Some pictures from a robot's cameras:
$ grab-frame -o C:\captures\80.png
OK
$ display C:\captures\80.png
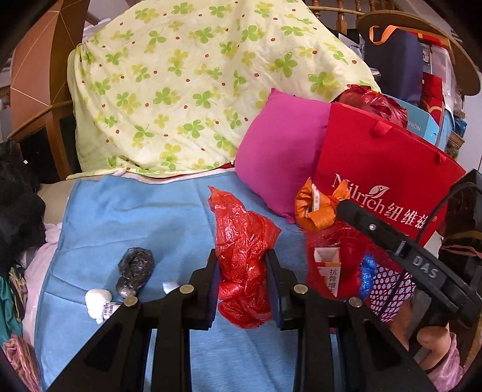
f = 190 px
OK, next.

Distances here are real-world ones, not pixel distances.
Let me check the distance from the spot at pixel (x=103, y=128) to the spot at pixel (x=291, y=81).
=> Around 82.3 centimetres.
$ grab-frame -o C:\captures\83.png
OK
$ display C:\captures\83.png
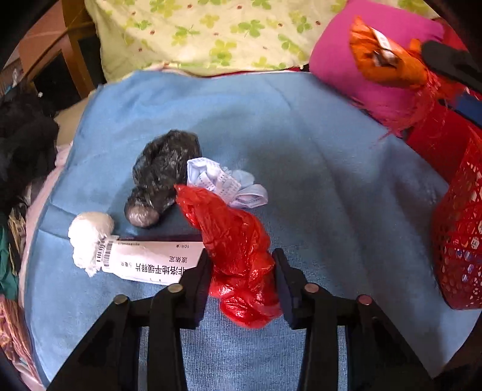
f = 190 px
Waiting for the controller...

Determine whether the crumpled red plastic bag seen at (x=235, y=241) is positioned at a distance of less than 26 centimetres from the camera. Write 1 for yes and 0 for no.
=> 1
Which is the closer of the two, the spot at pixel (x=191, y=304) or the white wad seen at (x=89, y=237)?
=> The spot at pixel (x=191, y=304) is in front.
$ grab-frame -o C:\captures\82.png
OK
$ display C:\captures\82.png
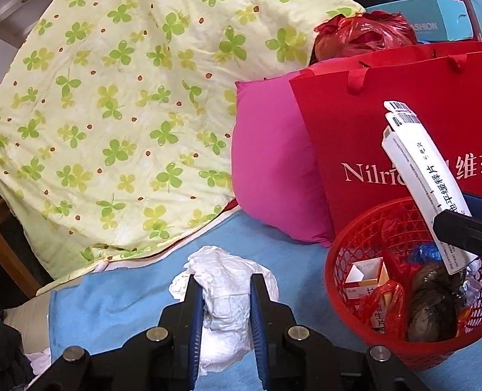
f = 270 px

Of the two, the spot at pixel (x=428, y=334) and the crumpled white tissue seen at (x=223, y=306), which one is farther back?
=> I think the spot at pixel (x=428, y=334).
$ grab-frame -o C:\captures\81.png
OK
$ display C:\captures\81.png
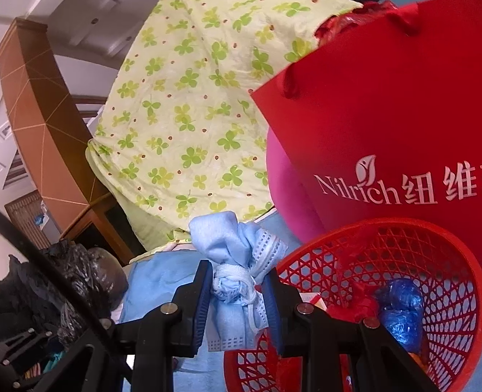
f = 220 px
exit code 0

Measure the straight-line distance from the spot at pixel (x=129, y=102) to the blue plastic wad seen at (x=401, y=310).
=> About 131.3 centimetres, straight-line.
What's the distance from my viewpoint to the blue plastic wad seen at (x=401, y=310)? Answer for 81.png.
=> 16.3 centimetres.
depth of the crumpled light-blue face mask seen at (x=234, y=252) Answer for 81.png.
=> Maybe 11.1 centimetres.
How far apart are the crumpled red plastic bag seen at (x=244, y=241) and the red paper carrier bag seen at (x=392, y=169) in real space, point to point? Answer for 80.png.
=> ~30.2 centimetres
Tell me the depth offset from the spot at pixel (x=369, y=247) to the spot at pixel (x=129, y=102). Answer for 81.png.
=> That's about 79.4 centimetres.
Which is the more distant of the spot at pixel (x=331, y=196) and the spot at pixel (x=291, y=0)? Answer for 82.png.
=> Looks like the spot at pixel (x=291, y=0).
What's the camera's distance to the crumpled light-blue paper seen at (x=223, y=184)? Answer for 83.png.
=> It's 13.3 centimetres away.
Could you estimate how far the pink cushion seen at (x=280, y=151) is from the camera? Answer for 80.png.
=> Its depth is about 47.2 centimetres.
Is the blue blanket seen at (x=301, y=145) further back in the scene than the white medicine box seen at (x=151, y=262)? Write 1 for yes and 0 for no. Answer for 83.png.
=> 1
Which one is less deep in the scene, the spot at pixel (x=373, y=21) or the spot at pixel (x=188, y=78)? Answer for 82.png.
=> Should be the spot at pixel (x=373, y=21).
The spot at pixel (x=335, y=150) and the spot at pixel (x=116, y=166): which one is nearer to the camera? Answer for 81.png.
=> The spot at pixel (x=335, y=150) is closer.
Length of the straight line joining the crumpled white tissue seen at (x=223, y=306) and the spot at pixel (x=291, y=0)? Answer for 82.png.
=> That's roughly 72.0 centimetres.
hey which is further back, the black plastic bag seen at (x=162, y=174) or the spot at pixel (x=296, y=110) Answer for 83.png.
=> The spot at pixel (x=296, y=110) is the more distant one.
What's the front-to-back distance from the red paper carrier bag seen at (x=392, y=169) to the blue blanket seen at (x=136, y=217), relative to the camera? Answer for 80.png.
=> 26.0 centimetres.
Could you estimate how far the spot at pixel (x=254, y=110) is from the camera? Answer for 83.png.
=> It's about 28.6 centimetres away.
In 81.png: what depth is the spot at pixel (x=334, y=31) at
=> Looks like 27.7 centimetres.
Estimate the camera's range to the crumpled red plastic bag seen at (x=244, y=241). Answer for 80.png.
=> I'd say 12.8 centimetres.
